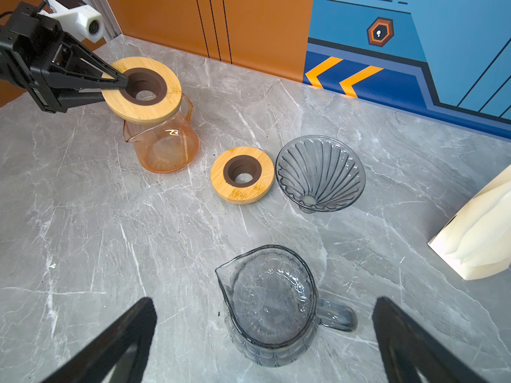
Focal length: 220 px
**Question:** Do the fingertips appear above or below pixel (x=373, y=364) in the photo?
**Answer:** above

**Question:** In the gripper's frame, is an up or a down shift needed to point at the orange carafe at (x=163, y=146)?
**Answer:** down

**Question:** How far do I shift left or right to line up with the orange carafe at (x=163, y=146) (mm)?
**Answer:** 186 millimeters left

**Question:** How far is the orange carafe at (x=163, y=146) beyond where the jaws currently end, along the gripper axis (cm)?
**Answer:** 32.5 centimeters

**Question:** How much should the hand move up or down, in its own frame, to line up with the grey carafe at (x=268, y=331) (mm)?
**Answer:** 165 millimeters down

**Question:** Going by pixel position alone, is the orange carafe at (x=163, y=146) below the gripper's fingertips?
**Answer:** no

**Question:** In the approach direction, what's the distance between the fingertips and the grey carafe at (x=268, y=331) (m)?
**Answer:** 0.089 meters

